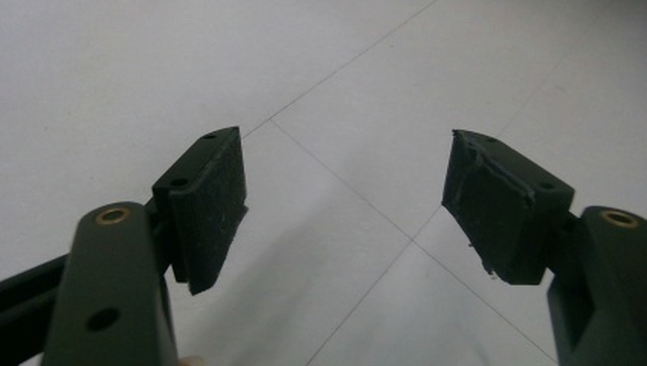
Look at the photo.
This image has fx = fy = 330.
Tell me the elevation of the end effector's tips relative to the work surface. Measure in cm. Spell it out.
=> Five centimetres.
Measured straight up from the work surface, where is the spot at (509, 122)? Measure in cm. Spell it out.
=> Zero centimetres.
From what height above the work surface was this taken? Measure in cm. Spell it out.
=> Fourteen centimetres.
